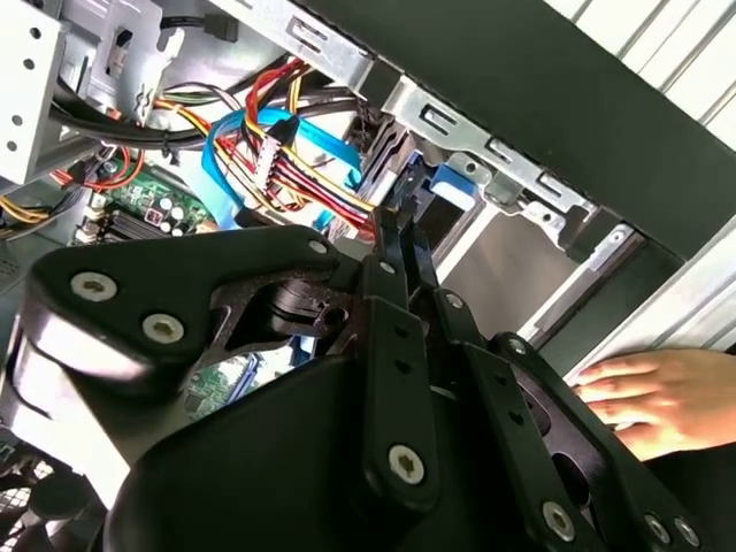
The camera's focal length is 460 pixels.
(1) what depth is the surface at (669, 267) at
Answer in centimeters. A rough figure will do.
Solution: Maybe 16 centimeters.
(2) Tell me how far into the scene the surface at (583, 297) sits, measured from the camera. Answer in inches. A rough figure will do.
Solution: Close to 7 inches.
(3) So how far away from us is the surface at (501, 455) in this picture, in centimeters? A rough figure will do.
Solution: About 8 centimeters from the camera.
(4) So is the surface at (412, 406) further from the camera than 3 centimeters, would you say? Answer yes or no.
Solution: yes
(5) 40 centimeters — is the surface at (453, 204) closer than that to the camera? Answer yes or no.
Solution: yes
